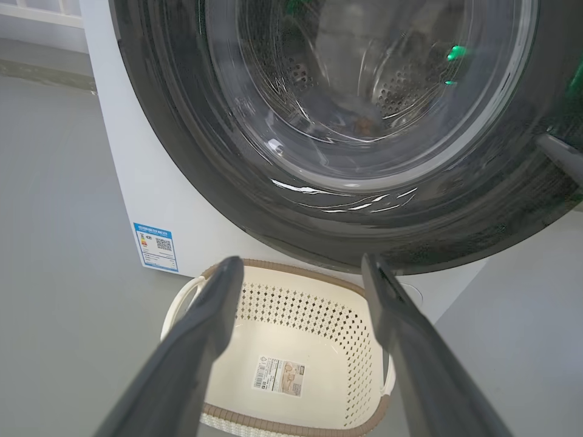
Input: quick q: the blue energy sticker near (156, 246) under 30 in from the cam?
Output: yes
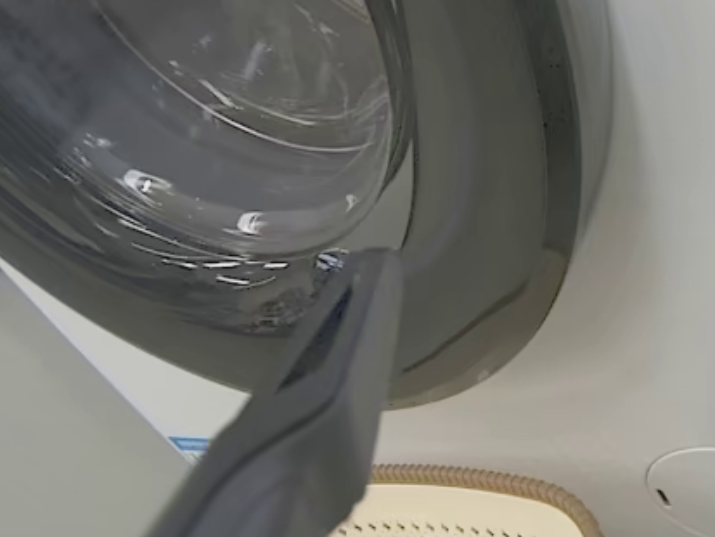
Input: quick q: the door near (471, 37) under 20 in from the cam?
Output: yes
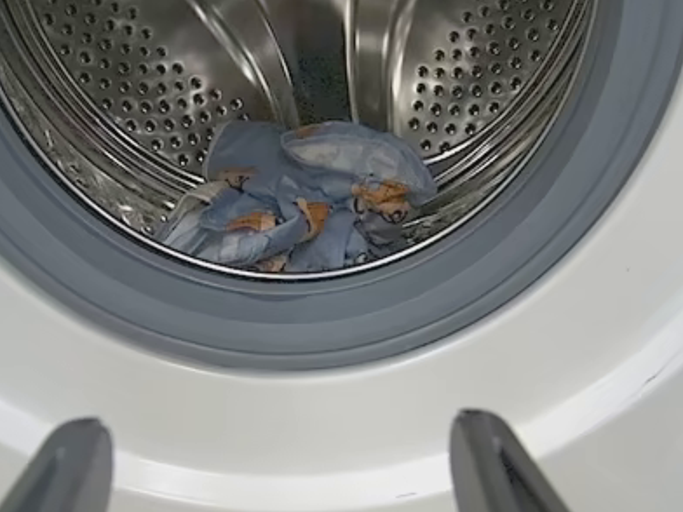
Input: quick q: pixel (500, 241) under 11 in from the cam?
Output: no
